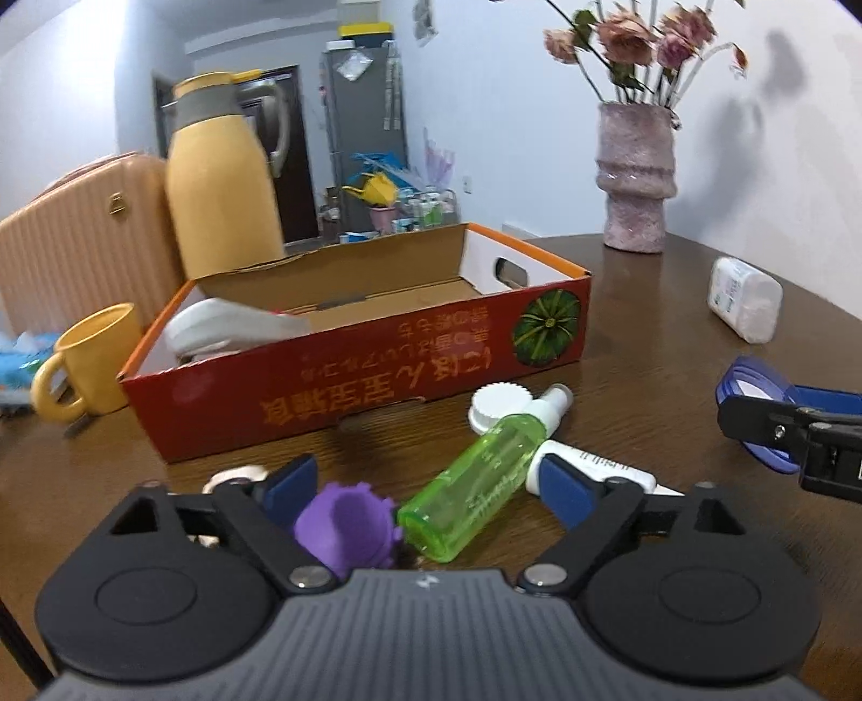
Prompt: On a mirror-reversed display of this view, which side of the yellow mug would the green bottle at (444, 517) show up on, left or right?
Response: left

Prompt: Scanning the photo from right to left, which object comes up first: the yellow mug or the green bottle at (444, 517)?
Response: the green bottle

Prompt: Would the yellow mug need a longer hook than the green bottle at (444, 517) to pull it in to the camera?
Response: yes

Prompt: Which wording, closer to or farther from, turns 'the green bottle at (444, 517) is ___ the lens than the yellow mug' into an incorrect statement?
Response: farther from

